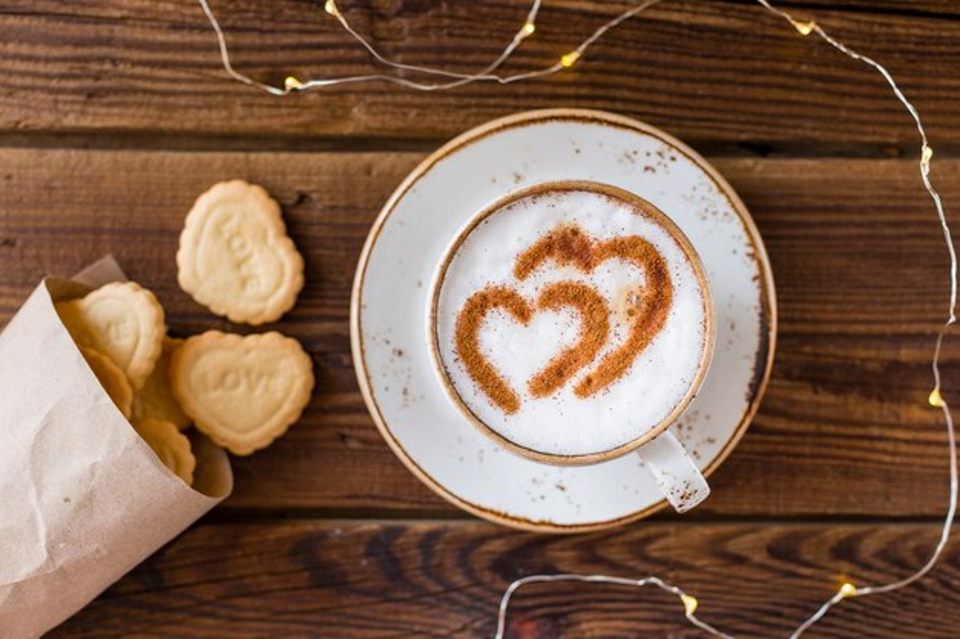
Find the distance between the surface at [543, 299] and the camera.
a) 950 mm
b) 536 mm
b
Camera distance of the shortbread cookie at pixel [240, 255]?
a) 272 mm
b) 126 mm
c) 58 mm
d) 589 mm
d
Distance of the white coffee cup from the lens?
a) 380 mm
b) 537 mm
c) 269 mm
b
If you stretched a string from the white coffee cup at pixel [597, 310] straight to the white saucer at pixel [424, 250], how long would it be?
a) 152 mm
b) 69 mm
b
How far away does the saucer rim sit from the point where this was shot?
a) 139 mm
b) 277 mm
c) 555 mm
c
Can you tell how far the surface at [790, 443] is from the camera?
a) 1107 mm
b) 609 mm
b
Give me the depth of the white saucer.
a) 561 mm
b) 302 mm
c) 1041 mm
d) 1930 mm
a
